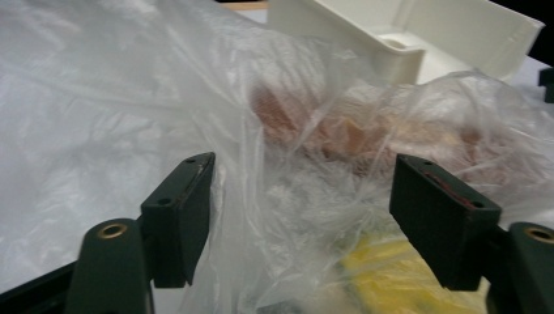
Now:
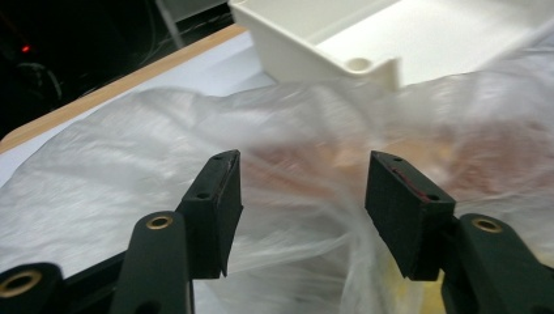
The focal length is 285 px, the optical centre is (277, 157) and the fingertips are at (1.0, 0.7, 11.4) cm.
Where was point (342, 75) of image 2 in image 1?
[381, 49]
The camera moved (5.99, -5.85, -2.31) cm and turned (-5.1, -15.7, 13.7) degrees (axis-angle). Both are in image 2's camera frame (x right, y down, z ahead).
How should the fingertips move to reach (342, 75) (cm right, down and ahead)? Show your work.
Match in image 1: (381, 49)
Lens distortion: small
Without the rotation = (381, 49) rotated by (5.1, 15.7, -13.7) degrees = (449, -36)
Disparity in y = -36 − 75 = -111 px
Pixels from centre = -36 − 157 = -193 px
Depth = (focal length × move down − pixels from centre × move ahead) ÷ disparity = (285 × (-5.85) − (-193) × (-2.31)) ÷ (-111) = (-1667.25 − 445.83) ÷ (-111) = -2113.08 ÷ (-111) = 19.0 cm
Right of the camera = (x − centre x) × depth ÷ focal length = (342 − 277) × 19.0 ÷ 285 = 4.3 cm
Down from the camera = (y − centre y) × depth ÷ focal length = (75 − 157) × 19.0 ÷ 285 = -5.5 cm
Offset = (right, down, depth) − fingertips = (4.3, -5.5, 19.0) − (1.0, 0.7, 11.4) = (3.3, -6.2, 7.6) cm
Between the fingers? no
